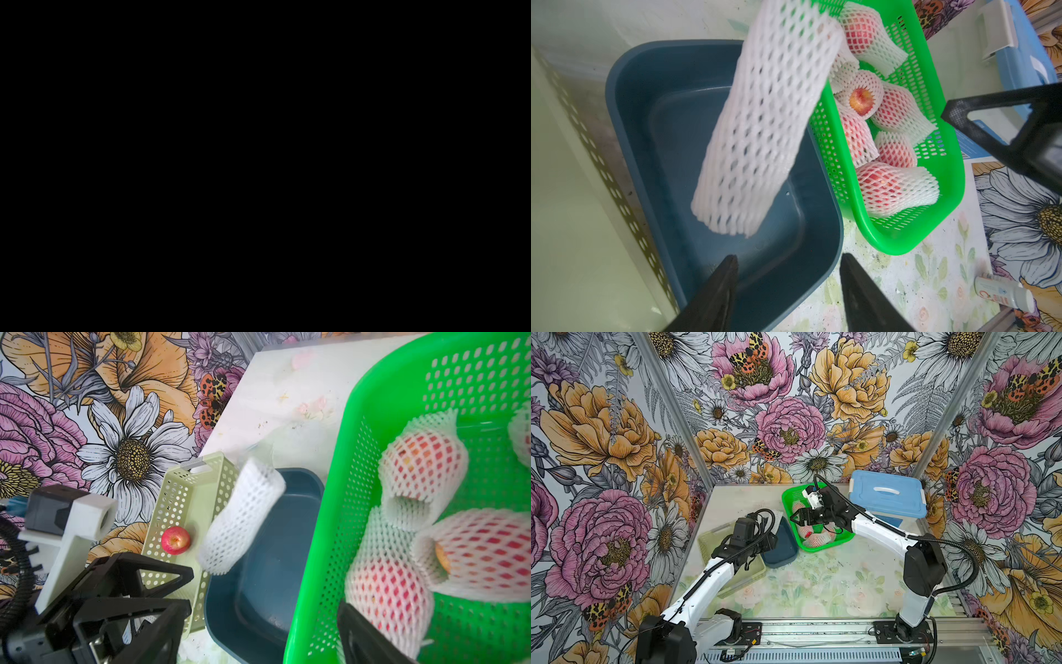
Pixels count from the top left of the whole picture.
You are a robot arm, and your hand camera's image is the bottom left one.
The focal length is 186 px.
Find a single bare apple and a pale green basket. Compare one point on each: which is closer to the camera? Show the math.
Single bare apple: at (176, 540), depth ≈ 41.4 cm
Pale green basket: at (178, 492), depth ≈ 48.2 cm
Comparison: 41.4 < 48.2
Answer: single bare apple
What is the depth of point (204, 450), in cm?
53.7
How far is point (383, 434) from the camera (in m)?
0.243
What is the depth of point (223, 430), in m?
0.517
